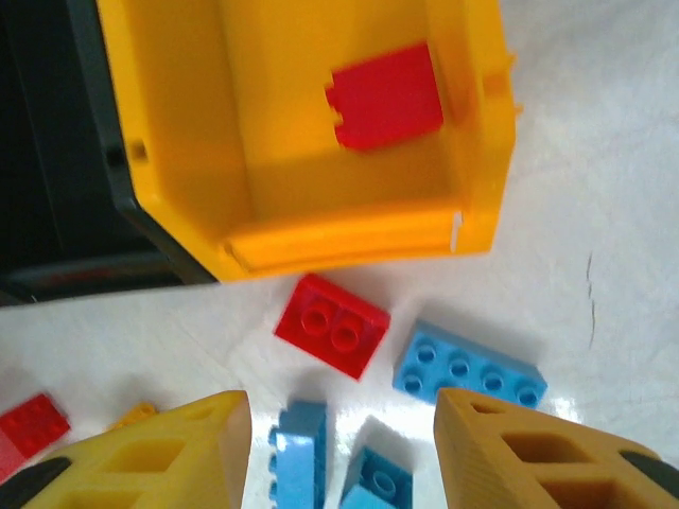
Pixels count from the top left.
Question: Work out how far the surface at (388, 478) is from the camera's viewpoint. Use a full sentence.
Answer: The photo places the surface at (388, 478) at a depth of 216 millimetres.

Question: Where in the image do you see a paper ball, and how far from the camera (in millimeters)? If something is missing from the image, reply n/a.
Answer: n/a

Question: Need depth of the red brick at (331, 325) from the camera. Use a full sentence. If something is missing from the image, reply n/a.
Answer: The z-distance from the camera to the red brick at (331, 325) is 199 millimetres.

Question: how far is it the surface at (104, 431) to the surface at (473, 133)
Use a full sentence.
Answer: From the surface at (104, 431) to the surface at (473, 133) it is 272 millimetres.

